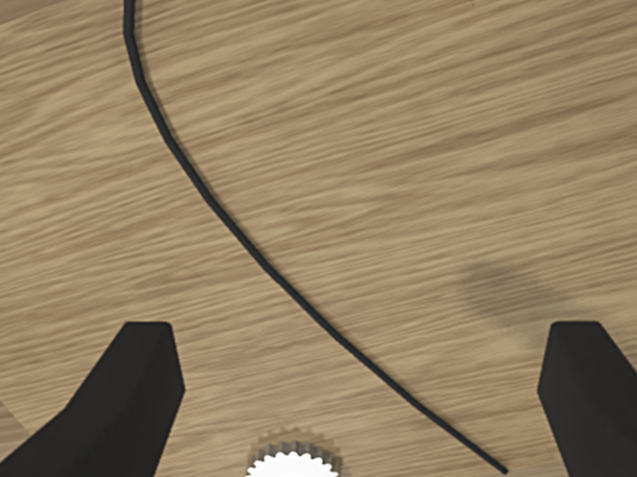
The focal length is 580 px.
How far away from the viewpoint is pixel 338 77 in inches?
7.11

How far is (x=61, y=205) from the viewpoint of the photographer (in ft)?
0.677

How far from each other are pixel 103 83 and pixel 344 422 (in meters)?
0.166

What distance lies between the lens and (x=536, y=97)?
0.180 metres

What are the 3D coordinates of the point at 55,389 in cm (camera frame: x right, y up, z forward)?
(-11.3, -6.5, 25.1)

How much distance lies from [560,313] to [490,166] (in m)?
0.070

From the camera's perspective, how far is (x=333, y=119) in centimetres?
18.7

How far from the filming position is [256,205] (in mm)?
203

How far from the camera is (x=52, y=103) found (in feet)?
0.619

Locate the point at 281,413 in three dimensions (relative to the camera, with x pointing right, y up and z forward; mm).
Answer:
(-16, -77, 253)

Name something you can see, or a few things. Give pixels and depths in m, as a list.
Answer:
- gear (298, 465): 0.258 m

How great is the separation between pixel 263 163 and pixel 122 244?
6.2 cm

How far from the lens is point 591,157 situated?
0.189 m

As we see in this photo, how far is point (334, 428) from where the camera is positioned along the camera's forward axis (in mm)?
256
